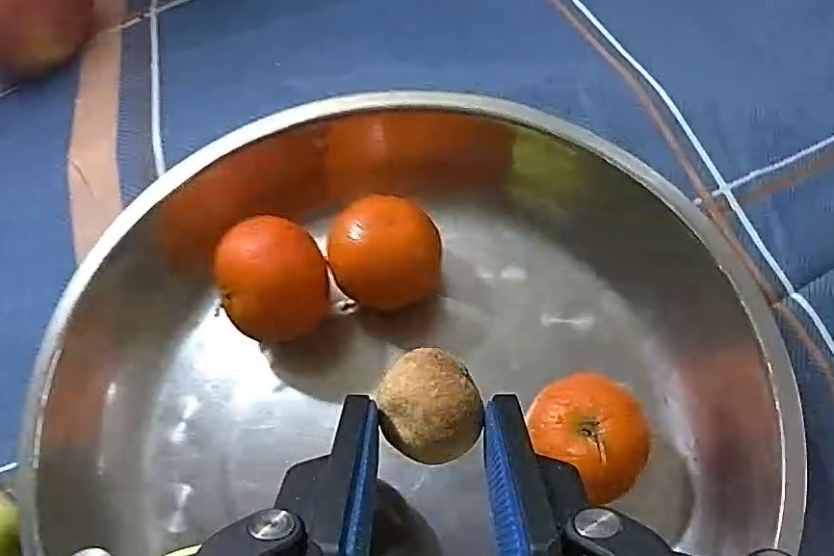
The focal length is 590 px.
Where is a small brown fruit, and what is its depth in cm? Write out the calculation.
Position in the image: (429, 401)
Edges: (390, 367), (470, 448)
Size in pixels = sqrt((470 - 390)**2 + (448 - 367)**2) = 114 px
Physical size ~ 2.4 cm
Depth = focal length * physical size / size in pixels = 590 * 2.4 / 114 = 12.4 cm
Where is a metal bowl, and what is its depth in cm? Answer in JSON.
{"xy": [167, 427], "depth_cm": 18.4}
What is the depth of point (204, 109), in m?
0.238
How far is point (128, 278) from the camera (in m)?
0.185
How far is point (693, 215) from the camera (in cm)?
16.6
